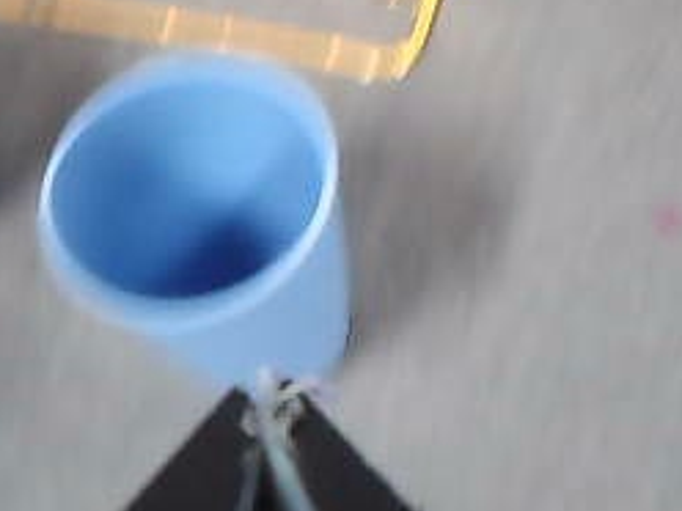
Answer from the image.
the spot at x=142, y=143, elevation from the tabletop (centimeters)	7.3
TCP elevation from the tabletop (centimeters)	26.3
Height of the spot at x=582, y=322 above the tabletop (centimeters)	0.0
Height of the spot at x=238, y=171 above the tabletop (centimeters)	4.6
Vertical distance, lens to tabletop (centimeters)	39.0
